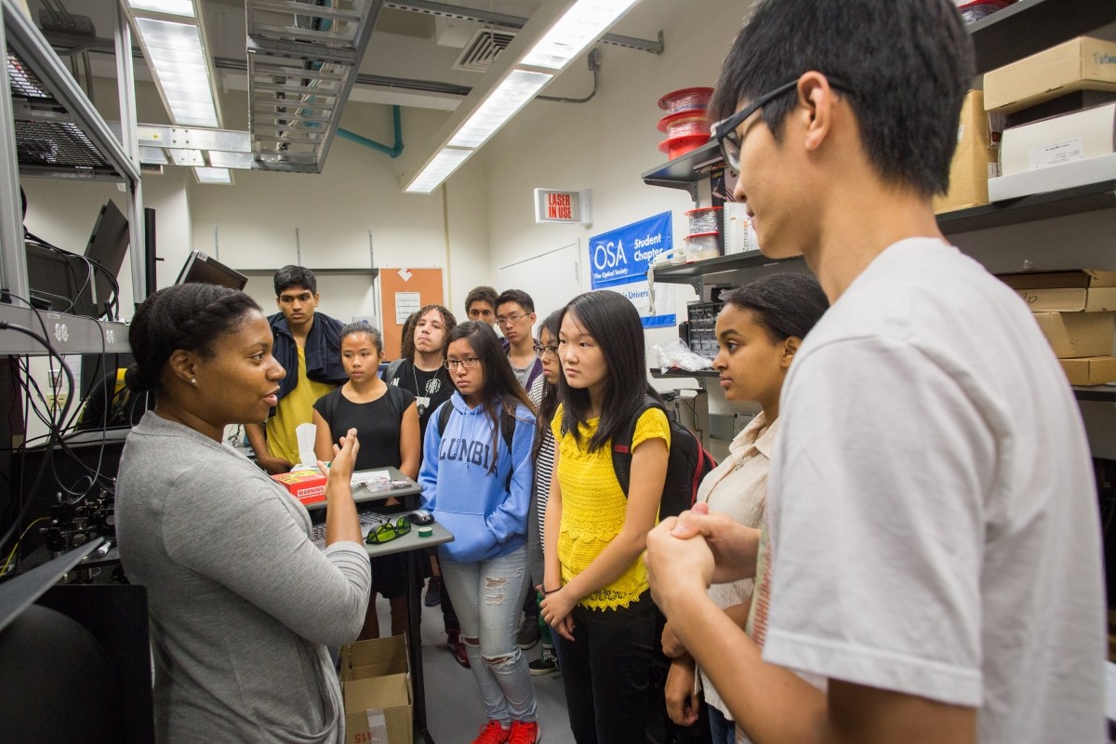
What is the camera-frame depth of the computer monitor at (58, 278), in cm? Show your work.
Edges: (27, 241), (99, 315)
Real size across the view ≈ 25.5 cm
Size in pixels = √((99 − 27)² + (315 − 241)²) = 103 px
Focal length ≈ 580 px
Distance = focal length × real size / size in pixels = 580 × 25.5 / 103 = 143.6 cm
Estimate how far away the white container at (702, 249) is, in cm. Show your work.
Edges: (684, 247), (719, 247)
Real size across the view ≈ 14.9 cm
Size in pixels = 719 − 684 = 35 px
Distance = focal length × real size / size in pixels = 580 × 14.9 / 35 = 246.9 cm
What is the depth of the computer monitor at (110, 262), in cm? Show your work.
Edges: (124, 215), (98, 314)
Real size across the view ≈ 31.1 cm
Size in pixels = √((124 − 98)² + (314 − 215)²) = 102 px
Distance = focal length × real size / size in pixels = 580 × 31.1 / 102 = 176.8 cm
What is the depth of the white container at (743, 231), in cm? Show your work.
Edges: (737, 202), (739, 252)
Real size across the view ≈ 20.6 cm
Size in pixels = √((739 − 737)² + (252 − 202)²) = 50 px
Distance = focal length × real size / size in pixels = 580 × 20.6 / 50 = 239.0 cm
